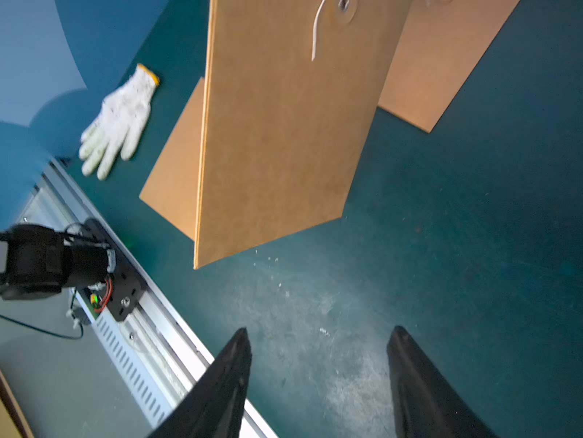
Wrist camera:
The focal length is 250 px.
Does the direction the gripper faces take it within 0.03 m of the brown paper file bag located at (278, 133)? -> No.
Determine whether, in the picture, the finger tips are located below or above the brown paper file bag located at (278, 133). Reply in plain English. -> The finger tips appear below the brown paper file bag located at (278, 133) in the picture.
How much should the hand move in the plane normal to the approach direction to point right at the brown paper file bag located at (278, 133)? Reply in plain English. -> It's 0.026 m left and 0.054 m up in the gripper's frame.
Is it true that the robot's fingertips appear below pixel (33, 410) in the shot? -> No.
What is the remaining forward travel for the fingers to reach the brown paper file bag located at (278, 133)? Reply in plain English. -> Around 0.108 m forward.
